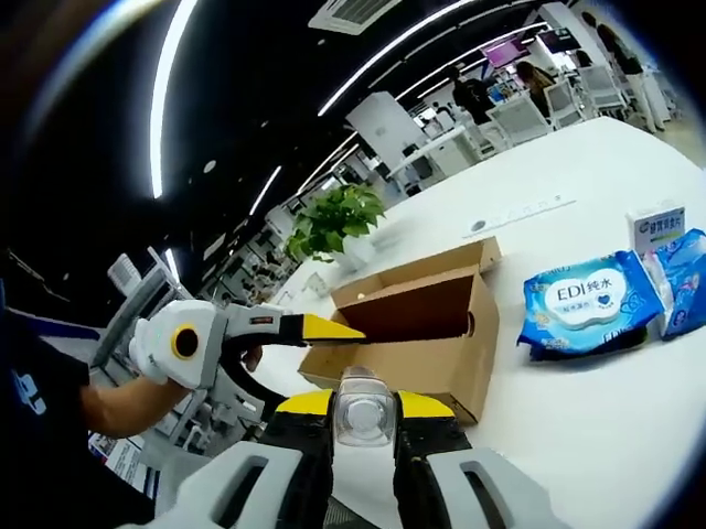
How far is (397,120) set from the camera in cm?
458.0

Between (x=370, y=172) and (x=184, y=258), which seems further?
(x=370, y=172)

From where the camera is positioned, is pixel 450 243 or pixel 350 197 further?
pixel 350 197

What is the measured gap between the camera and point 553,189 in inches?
14.68

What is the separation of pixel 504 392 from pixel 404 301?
0.647ft

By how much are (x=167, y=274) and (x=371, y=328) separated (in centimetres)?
226.8

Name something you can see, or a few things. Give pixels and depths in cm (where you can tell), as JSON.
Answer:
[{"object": "shoe box", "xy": [414, 337], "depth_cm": 38.9}, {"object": "worktop", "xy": [596, 430]}]

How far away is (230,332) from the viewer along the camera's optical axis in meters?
0.178

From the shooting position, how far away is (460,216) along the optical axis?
1.987ft

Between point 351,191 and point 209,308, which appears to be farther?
point 351,191

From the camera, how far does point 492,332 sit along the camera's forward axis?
25.1cm

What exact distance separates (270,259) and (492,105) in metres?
6.054

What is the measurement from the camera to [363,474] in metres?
0.232

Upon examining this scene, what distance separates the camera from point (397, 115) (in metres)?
4.524

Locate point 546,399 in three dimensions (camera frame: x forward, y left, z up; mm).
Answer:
(161, -187, -119)

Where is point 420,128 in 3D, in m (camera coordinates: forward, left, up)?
(4.683, -1.400, 3.800)

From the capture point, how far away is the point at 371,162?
5464 mm

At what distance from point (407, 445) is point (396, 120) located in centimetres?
606.6
